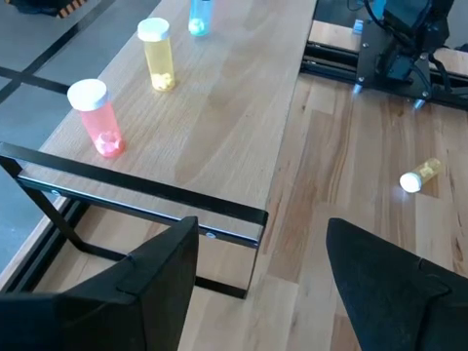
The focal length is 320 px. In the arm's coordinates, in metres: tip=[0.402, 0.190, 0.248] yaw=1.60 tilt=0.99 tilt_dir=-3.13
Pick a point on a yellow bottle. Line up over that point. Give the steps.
Yellow bottle: at (414, 178)
Where the gripper would land: below the image
Offset right in the image: about 0.232 m
Offset up in the image: about 0.205 m
Image right, in the arm's axes = (cos(yaw), sin(yaw)) = (cos(1.60), sin(1.60)) = (-0.029, 1.000)
Image up, in the arm's axes = (-sin(yaw), cos(yaw)) = (-1.000, -0.029)
Move = offset right * image right + offset up * image up = 0.232 * (-0.029, 1.000) + 0.205 * (-1.000, -0.029) = (-0.212, 0.226) m
Goal = tip + move = (0.402, 0.190) + (-0.212, 0.226) = (0.190, 0.416) m
Length of the move = sqrt((-0.212)^2 + 0.226^2) = 0.310 m
Lined up before moving (within 0.02 m)? 0.310 >= 0.02, so no
